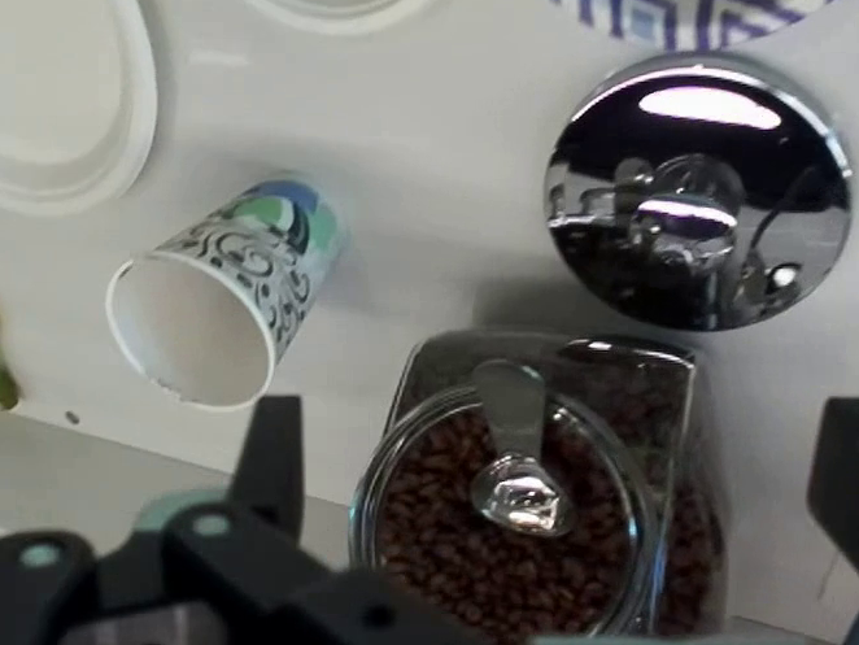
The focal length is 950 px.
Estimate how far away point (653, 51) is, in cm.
39.3
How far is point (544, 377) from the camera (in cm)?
39.8
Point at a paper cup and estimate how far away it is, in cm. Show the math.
Position in the image: (204, 328)
Opposite edges: (161, 385), (274, 181)
Span in the image = sqrt((274 - 161)**2 + (385 - 181)**2) = 233 px
Physical span ~ 11.8 cm
Depth = focal length * physical span / span in the image = 950 * 11.8 / 233 = 48.1 cm
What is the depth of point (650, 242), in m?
0.42
